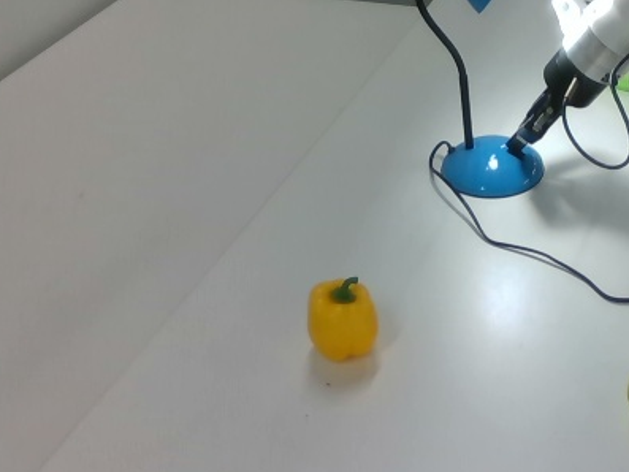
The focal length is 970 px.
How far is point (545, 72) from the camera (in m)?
1.187
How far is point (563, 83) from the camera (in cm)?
116.6
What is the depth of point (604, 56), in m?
1.115
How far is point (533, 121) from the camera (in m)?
1.194
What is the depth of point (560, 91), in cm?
117.4
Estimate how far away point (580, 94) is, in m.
1.170
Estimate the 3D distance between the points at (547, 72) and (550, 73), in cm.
0.7
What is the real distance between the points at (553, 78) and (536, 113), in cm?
6.0
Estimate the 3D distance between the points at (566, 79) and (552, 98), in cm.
3.4
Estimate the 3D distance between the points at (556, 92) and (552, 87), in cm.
0.8
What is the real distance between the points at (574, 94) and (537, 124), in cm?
5.9
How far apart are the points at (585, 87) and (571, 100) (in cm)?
2.6
